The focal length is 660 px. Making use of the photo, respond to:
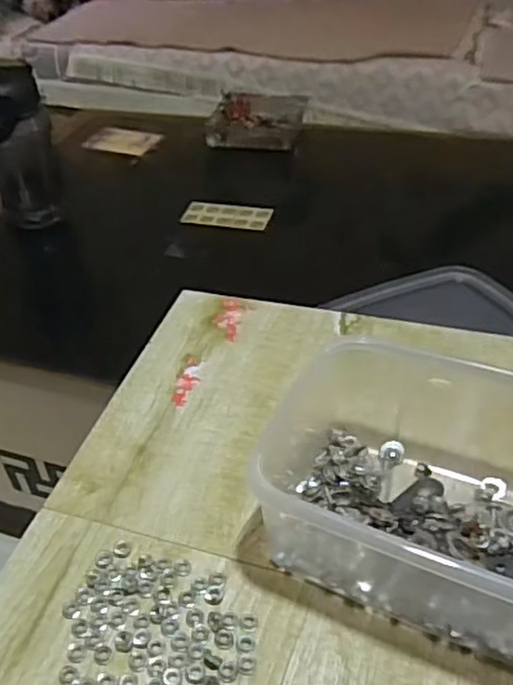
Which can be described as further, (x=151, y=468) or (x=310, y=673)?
(x=151, y=468)

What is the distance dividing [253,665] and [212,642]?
28mm

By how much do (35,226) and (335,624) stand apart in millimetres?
770

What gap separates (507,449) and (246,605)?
0.780 feet

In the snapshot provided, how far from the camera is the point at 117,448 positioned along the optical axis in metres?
0.513

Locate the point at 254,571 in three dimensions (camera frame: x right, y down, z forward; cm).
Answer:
(-0.1, 15.4, 42.5)

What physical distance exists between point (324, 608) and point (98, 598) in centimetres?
14.7

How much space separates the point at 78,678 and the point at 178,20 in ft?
5.665

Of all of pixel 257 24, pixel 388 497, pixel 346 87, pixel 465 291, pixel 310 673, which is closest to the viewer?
pixel 310 673

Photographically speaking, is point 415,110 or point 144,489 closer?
point 144,489

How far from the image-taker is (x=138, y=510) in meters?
0.466

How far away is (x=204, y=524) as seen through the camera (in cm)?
45.8

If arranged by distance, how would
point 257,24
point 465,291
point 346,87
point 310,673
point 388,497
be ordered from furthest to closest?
1. point 257,24
2. point 346,87
3. point 465,291
4. point 388,497
5. point 310,673

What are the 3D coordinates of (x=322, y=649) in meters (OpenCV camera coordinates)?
(0.040, 0.187, 0.384)

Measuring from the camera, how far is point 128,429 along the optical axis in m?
0.530

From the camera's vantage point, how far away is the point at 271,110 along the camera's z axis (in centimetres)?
122.4

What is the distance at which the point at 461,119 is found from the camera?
63.13 inches

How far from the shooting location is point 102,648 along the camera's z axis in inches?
14.80

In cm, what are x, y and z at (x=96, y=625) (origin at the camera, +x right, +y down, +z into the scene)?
(-10.2, 18.0, 38.7)

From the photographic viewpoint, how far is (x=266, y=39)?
1.681 meters

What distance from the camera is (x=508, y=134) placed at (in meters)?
1.607

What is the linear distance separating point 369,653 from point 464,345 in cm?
31.1

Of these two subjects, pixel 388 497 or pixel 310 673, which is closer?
pixel 310 673
